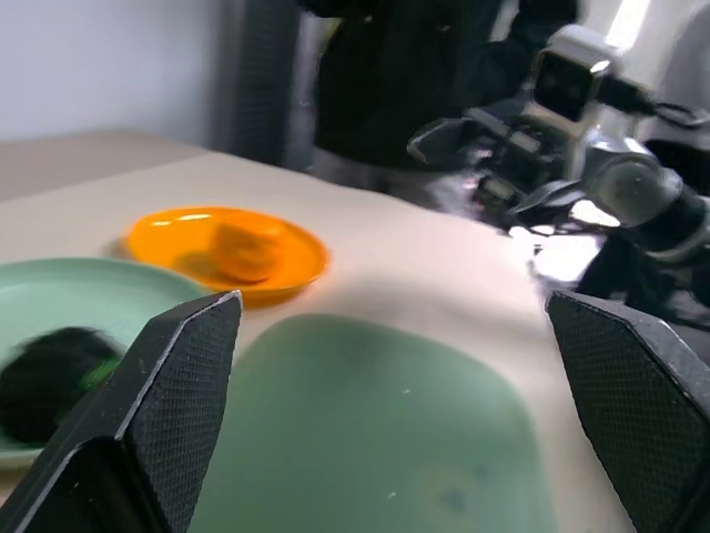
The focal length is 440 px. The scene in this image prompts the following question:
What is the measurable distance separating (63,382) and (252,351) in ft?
0.41

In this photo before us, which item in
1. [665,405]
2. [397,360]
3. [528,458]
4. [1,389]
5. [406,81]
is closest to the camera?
[665,405]

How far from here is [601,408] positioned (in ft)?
0.26

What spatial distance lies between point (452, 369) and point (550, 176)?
16.2 cm

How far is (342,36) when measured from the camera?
35.27 inches

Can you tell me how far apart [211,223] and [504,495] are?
400 mm

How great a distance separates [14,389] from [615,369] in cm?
25.2

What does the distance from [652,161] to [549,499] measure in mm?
269

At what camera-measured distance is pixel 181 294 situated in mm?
340

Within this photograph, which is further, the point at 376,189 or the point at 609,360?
the point at 376,189

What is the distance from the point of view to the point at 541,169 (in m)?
0.30

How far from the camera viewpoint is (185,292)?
1.114 feet

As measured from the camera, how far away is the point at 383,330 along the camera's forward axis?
0.38m

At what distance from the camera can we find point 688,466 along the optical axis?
6.1 centimetres

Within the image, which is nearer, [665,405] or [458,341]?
[665,405]

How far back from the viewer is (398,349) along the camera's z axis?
35.9cm

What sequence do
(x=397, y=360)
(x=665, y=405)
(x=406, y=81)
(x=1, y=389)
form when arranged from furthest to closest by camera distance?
(x=406, y=81) → (x=397, y=360) → (x=1, y=389) → (x=665, y=405)

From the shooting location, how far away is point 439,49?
86.2cm

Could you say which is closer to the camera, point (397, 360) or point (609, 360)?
point (609, 360)

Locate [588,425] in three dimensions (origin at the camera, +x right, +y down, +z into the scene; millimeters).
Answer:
(45, 30, 84)

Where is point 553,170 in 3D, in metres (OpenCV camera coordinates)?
(0.133, -0.067, 0.295)

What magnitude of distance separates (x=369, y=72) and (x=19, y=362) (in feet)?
2.72

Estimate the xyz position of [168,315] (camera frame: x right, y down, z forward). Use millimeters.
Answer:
(-34, 8, 78)
